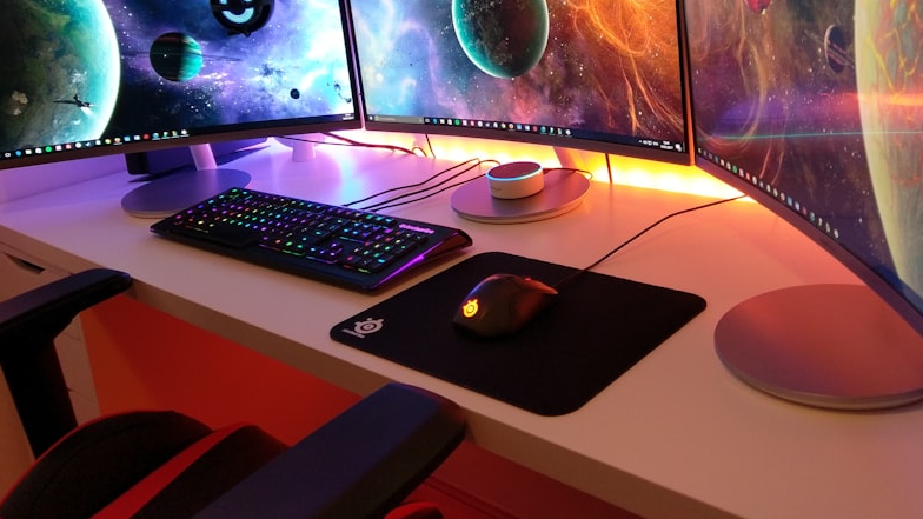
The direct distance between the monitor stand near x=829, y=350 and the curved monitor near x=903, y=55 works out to twenty-nine centimetres.
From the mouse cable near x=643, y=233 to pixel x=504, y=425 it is forty-one centimetres.
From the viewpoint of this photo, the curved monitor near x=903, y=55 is eighty-two centimetres away.
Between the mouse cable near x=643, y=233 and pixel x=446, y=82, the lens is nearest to the mouse cable near x=643, y=233.
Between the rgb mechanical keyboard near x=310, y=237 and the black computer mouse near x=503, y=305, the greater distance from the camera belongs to the rgb mechanical keyboard.
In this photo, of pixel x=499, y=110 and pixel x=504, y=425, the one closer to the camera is pixel x=504, y=425.
